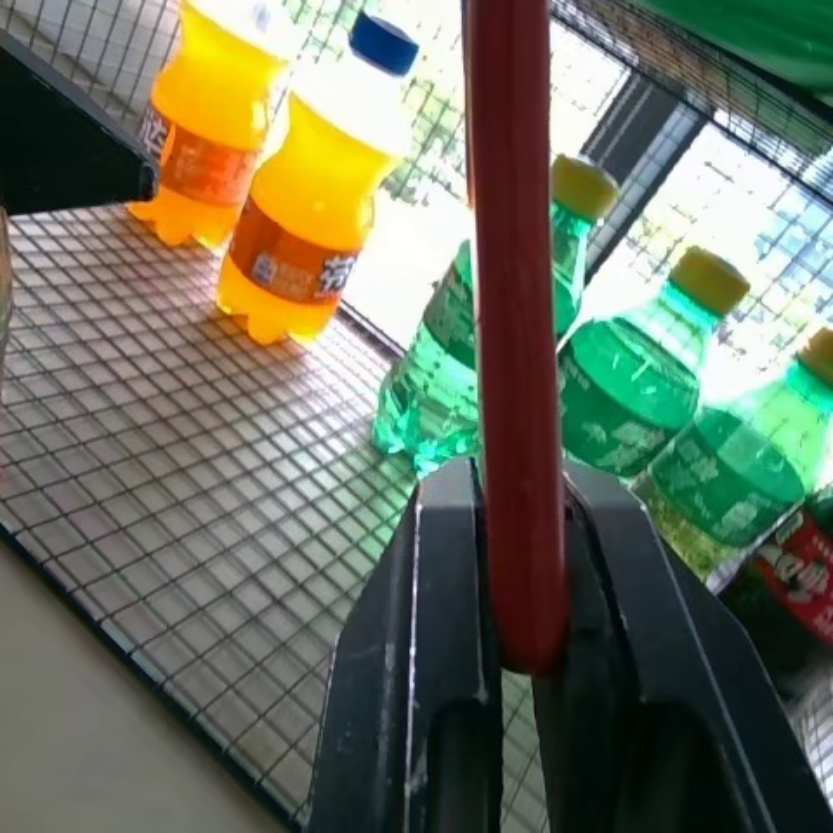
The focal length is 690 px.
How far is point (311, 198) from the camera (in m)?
0.32
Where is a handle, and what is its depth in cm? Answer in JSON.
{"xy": [516, 103], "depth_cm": 5.7}
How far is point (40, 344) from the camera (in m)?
0.27
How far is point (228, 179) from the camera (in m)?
0.37
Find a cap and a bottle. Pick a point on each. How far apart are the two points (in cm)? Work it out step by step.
Cap: at (377, 39), depth ≈ 30.2 cm
Bottle: at (308, 217), depth ≈ 32.8 cm
Gap in the image plane ≈ 8.0 cm
Depth gap = 32.8 − 30.2 = 2.6 cm
Distance = √(gap in the image plane² + depth gap²) = √(8.0² + 2.6²) = 8.4 cm
